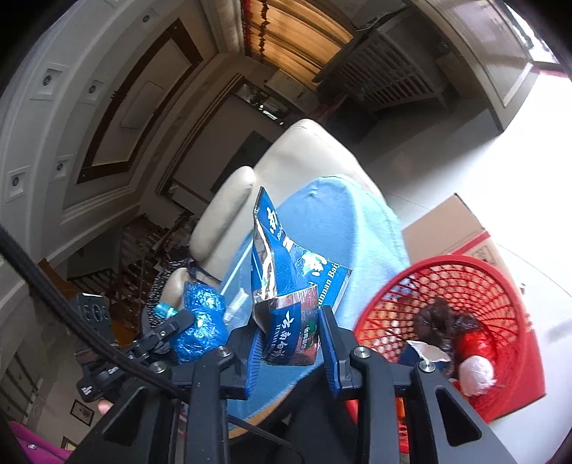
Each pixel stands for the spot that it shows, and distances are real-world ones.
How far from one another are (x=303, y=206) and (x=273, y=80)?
4445 mm

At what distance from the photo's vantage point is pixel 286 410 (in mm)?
256

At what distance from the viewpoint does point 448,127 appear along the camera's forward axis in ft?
3.50

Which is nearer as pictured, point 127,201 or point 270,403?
point 270,403

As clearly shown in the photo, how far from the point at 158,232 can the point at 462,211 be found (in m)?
5.40

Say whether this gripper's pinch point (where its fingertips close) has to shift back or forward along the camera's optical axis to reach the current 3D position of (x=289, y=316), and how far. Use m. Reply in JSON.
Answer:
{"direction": "back", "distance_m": 0.030}

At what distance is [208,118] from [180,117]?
65.7 cm

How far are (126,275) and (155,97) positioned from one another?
3053 mm

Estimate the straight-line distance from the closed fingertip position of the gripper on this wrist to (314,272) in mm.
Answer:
30

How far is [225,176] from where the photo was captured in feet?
14.87

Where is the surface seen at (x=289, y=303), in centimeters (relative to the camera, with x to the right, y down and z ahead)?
(0.0, 2.3, 9.9)

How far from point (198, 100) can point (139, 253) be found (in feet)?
11.36

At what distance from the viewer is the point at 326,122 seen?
221.2 cm

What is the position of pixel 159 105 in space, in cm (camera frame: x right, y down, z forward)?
(-229.9, -258.5, 271.8)

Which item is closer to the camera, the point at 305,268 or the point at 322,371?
the point at 305,268

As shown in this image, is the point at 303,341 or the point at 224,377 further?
the point at 303,341

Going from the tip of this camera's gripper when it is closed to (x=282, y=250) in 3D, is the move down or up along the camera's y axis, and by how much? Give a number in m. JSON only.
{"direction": "up", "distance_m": 0.037}

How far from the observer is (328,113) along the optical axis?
224.7 cm

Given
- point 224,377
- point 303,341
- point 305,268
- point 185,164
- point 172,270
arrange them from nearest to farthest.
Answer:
1. point 224,377
2. point 303,341
3. point 305,268
4. point 172,270
5. point 185,164

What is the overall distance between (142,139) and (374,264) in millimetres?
4511

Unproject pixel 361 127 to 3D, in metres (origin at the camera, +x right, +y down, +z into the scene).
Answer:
(0.863, -1.494, 2.236)

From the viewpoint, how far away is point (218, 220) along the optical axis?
0.98 metres

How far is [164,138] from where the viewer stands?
12.274 ft

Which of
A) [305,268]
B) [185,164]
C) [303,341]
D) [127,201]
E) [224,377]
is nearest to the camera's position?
[224,377]

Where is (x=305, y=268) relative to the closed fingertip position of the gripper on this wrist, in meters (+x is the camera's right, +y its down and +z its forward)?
(0.009, -0.026, 0.011)

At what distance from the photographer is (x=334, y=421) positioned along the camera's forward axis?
0.819ft

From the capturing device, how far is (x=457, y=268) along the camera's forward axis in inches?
8.90
